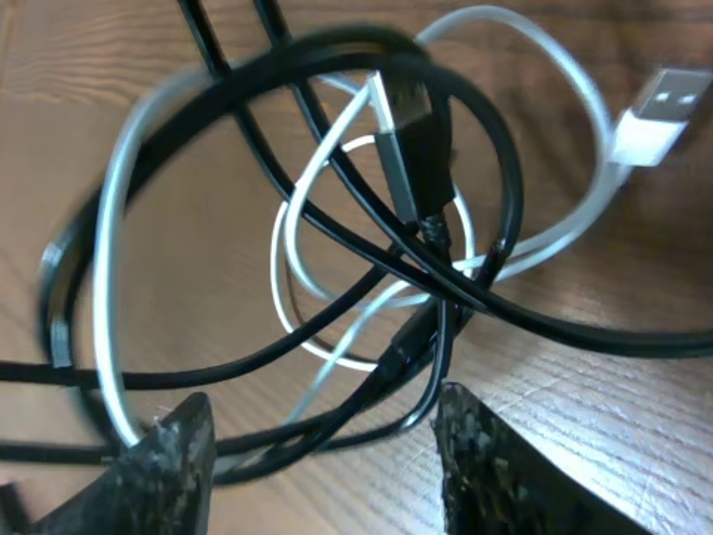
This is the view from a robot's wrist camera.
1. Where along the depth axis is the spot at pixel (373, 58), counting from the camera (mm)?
108 millimeters.
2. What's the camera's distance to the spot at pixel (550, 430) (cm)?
15.6 centimeters.
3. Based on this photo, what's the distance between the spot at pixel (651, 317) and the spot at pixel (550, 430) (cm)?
4.5 centimeters.
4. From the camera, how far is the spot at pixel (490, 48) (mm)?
181 millimeters.
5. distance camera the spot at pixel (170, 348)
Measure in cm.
29.7 centimeters.
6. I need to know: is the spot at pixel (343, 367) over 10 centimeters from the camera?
Yes.
